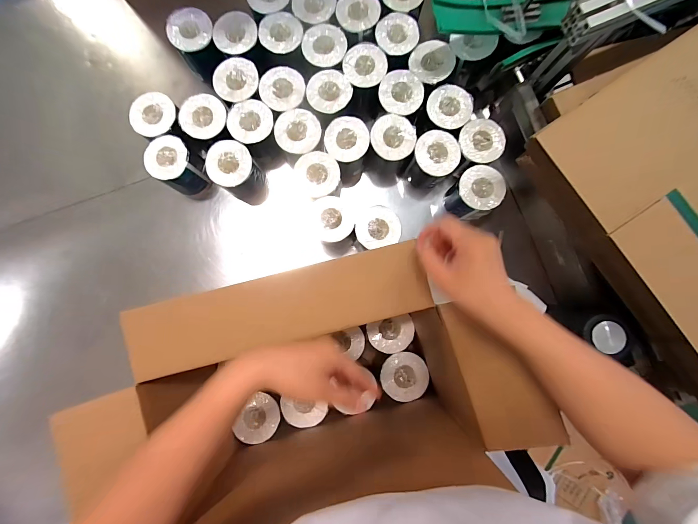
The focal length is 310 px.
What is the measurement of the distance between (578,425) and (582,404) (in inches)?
1.04

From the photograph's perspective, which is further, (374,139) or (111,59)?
(111,59)

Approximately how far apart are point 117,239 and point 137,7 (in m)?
0.59

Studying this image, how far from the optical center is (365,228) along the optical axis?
63.2 centimetres

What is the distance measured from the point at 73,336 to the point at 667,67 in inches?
51.10

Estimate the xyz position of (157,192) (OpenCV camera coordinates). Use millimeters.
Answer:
(-465, -168, 762)

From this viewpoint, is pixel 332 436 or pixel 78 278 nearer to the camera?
pixel 332 436

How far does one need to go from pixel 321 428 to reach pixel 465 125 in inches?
25.87

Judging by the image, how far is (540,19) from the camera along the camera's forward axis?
59.3 centimetres

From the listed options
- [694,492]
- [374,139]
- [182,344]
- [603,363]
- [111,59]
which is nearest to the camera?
[694,492]

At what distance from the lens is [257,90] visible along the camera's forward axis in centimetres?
64.2

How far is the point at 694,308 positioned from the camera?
0.53m

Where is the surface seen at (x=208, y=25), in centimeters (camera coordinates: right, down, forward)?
(-29.1, -48.7, 64.7)

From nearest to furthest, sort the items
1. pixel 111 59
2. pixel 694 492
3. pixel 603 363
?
pixel 694 492 → pixel 603 363 → pixel 111 59

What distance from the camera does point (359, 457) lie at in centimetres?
51.6

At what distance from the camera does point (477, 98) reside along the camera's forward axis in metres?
0.76

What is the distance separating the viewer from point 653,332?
0.51m

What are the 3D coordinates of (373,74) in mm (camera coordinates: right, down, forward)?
(50, -385, 645)

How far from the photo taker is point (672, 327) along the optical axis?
1.558 feet

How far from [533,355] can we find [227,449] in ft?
1.75

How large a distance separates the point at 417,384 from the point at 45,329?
895 millimetres

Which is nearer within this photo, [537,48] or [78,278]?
[537,48]

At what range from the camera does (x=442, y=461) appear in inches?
18.25
